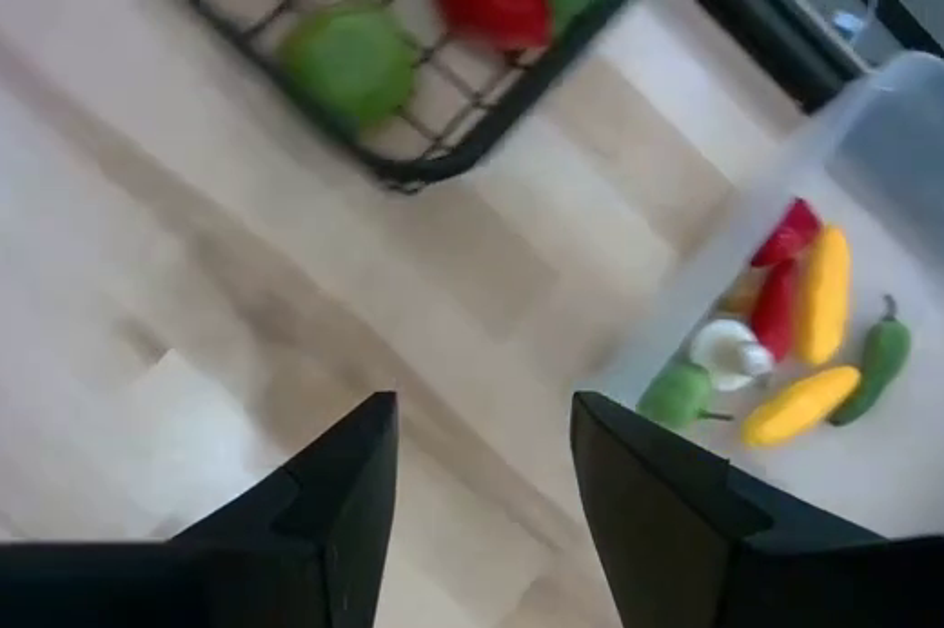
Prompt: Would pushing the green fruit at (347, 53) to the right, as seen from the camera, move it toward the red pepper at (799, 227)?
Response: yes

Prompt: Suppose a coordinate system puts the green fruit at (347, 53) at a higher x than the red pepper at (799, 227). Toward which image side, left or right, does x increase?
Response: left

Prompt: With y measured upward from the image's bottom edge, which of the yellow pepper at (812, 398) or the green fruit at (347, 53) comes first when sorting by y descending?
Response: the green fruit

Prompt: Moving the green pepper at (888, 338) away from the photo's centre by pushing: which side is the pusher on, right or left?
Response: left

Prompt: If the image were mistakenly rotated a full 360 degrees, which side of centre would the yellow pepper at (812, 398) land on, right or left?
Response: right

